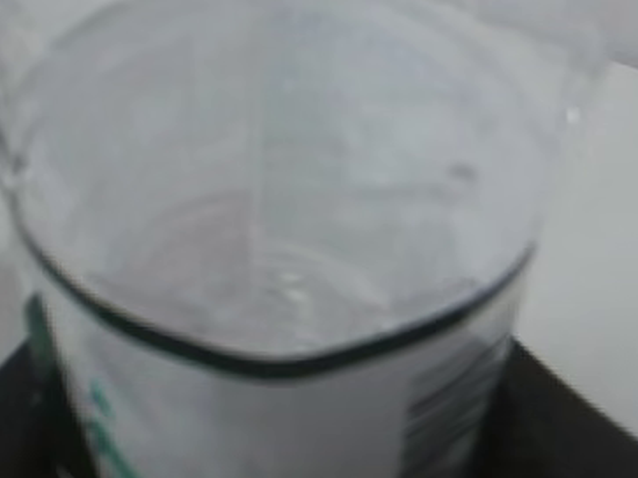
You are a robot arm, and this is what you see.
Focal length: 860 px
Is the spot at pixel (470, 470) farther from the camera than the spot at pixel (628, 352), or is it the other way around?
spot at pixel (628, 352)
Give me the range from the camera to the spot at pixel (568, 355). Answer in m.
0.264
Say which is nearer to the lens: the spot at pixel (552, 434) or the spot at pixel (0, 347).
spot at pixel (552, 434)
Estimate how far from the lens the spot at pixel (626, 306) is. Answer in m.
0.282
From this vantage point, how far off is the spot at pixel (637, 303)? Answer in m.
0.282
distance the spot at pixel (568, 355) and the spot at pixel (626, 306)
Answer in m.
0.032
